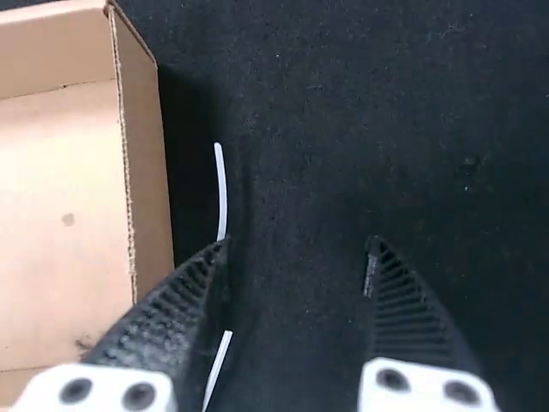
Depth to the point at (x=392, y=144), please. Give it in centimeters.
18.0

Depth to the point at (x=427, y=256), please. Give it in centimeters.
17.2

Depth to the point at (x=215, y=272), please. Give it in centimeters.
11.4

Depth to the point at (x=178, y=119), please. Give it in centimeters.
19.4

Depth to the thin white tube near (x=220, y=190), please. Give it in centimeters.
18.6

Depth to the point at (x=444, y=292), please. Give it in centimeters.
16.9

